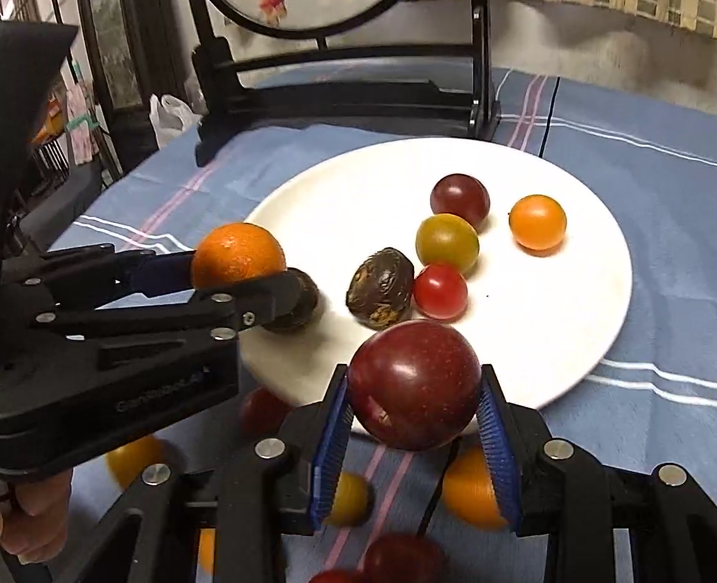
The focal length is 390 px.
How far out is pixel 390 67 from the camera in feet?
1.812

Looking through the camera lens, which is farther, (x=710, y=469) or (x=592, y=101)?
(x=592, y=101)

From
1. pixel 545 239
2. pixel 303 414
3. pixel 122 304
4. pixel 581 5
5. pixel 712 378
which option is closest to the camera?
pixel 303 414

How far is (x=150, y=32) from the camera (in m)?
1.088

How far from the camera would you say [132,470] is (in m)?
0.167

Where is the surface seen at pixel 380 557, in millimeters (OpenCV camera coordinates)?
(5, 104, 127)

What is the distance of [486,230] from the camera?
0.861 ft

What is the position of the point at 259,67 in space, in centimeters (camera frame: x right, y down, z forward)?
(-12.7, -26.2, 40.1)

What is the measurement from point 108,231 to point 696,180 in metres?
0.631

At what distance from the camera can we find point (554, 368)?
16.8 centimetres

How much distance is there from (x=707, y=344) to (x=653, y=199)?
0.510 ft

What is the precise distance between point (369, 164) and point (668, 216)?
259 mm

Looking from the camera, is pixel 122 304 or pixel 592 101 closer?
pixel 122 304

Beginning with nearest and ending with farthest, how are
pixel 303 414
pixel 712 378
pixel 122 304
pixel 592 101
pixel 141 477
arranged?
pixel 141 477 → pixel 303 414 → pixel 712 378 → pixel 122 304 → pixel 592 101

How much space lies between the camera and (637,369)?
0.170 m

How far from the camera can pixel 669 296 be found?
0.639ft

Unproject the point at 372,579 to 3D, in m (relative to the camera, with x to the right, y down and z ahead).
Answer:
(0.001, 0.113, 0.124)

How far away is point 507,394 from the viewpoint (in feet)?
0.544

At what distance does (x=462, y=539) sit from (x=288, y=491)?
113 mm

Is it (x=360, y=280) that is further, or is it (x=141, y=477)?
(x=360, y=280)

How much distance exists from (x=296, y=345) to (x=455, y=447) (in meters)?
0.104

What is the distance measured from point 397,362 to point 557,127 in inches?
15.41

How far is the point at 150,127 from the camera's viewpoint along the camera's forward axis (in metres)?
1.356
